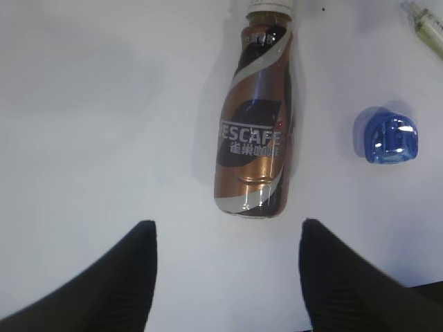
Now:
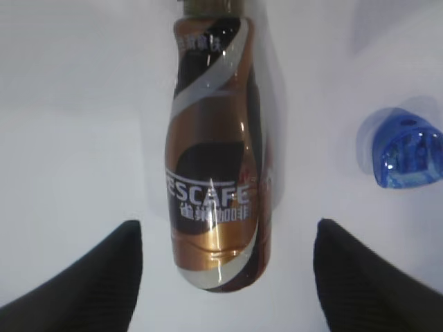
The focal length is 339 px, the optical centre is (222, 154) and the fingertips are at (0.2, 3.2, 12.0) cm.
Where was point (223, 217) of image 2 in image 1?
[261, 152]
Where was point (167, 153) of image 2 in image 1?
[225, 111]
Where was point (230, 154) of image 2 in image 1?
[271, 108]
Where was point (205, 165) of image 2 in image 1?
[254, 113]
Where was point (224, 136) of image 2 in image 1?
[269, 96]
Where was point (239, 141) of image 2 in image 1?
[278, 101]
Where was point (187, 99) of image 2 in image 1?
[246, 74]
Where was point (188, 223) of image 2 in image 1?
[233, 159]
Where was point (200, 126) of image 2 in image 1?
[253, 89]
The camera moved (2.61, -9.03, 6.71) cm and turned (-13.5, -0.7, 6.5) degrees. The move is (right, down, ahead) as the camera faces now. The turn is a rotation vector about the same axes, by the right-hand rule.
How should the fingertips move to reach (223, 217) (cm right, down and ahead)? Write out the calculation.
Match in image 1: (261, 152)
Lens distortion: small
Without the rotation = (261, 152) rotated by (13.5, 0.7, -6.5) degrees = (261, 66)
Parallax in y = 66 - 217 = -151 px
Pixels from centre = 66 - 154 = -88 px
Depth = (focal length * move down - pixels from centre * move ahead) / parallax = (339 * (-9.03) - (-88) * 6.71) / (-151) = (-3061.17 - (-590.48)) / (-151) = -2470.69 / (-151) = 16.4 cm
Right of the camera = (x - centre x) * depth / focal length = (223 - 222) * 16.4 / 339 = 0.0 cm
Down from the camera = (y - centre y) * depth / focal length = (217 - 154) * 16.4 / 339 = 3.0 cm
Offset = (right, down, depth) - fingertips = (0.0, 3.0, 16.4) - (0.2, 3.2, 12.0) = (-0.2, -0.2, 4.4) cm
Is that point where the fingertips would close? no
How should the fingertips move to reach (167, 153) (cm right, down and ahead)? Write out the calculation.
Match in image 1: (225, 111)
Lens distortion: small
Without the rotation = (225, 111) rotated by (13.5, 0.7, -6.5) degrees = (220, 26)
Parallax in y = 26 - 153 = -127 px
Pixels from centre = 26 - 154 = -128 px
Depth = (focal length * move down - pixels from centre * move ahead) / parallax = (339 * (-9.03) - (-128) * 6.71) / (-127) = (-3061.17 - (-858.88)) / (-127) = -2202.29 / (-127) = 17.3 cm
Right of the camera = (x - centre x) * depth / focal length = (167 - 222) * 17.3 / 339 = -2.8 cm
Down from the camera = (y - centre y) * depth / focal length = (153 - 154) * 17.3 / 339 = -0.1 cm
Offset = (right, down, depth) - fingertips = (-2.8, -0.1, 17.3) - (0.2, 3.2, 12.0) = (-3.0, -3.3, 5.3) cm
Is that point where the fingertips would close? no
